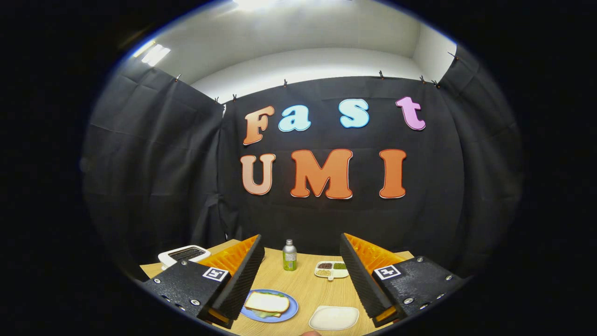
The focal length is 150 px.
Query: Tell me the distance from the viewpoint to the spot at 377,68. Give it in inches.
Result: 39.1
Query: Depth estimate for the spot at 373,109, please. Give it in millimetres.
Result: 828
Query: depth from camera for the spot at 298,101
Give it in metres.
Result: 1.009
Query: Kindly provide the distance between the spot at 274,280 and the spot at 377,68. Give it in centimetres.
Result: 192.4
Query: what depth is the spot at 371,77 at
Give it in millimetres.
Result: 862
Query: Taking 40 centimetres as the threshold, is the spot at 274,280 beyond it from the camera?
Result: Yes
